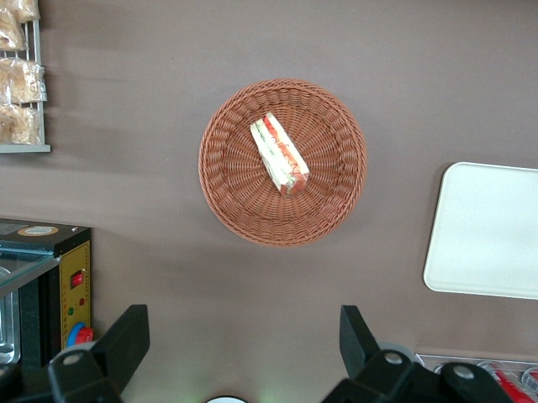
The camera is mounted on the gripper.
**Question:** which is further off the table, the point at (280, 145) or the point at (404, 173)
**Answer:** the point at (280, 145)

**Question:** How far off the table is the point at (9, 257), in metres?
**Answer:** 0.133 meters

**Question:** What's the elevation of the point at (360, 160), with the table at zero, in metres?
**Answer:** 0.058 meters

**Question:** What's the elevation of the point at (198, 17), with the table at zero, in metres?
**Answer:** 0.000 meters

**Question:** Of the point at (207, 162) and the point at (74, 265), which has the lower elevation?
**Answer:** the point at (207, 162)

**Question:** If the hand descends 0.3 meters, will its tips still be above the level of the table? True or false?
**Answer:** true

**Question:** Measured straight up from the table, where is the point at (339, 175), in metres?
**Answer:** 0.018 meters

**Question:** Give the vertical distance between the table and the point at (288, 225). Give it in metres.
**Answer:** 0.025 meters

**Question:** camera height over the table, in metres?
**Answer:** 0.626 meters

